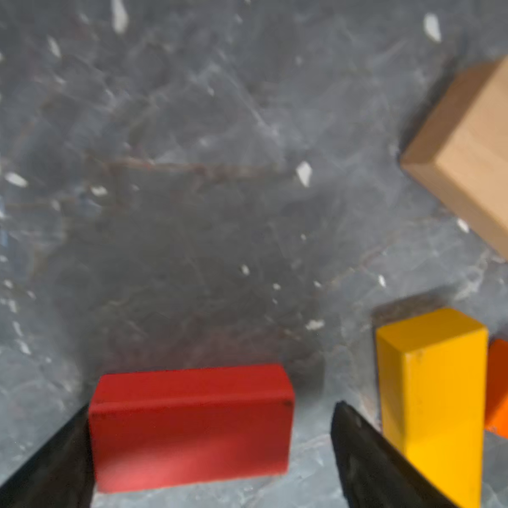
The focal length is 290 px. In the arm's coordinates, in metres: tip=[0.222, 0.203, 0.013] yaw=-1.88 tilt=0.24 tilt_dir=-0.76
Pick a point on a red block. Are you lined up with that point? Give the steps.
Red block: at (193, 426)
Where the gripper would land: (228, 416)
Error right in the image ≈ -0.012 m
Error up in the image ≈ 0.007 m (measured parallel to the ground, though from here the point appears below the landing spot)
Image right, in the arm's axes = (cos(yaw), sin(yaw)) = (cos(-1.88), sin(-1.88)) = (-0.304, -0.953)
Image up, in the arm's axes = (-sin(yaw), cos(yaw)) = (0.953, -0.304)
Move = error right × image right + error up × image up = -0.012 × (-0.304, -0.953) + 0.007 × (0.953, -0.304) = (0.010, 0.009) m
Goal = tip + move = (0.222, 0.203) + (0.010, 0.009) = (0.232, 0.212) m
Distance to move = √(0.010² + 0.009²) = 0.013 m
Lined up (within 0.02 m)? 0.013 < 0.02, so yes
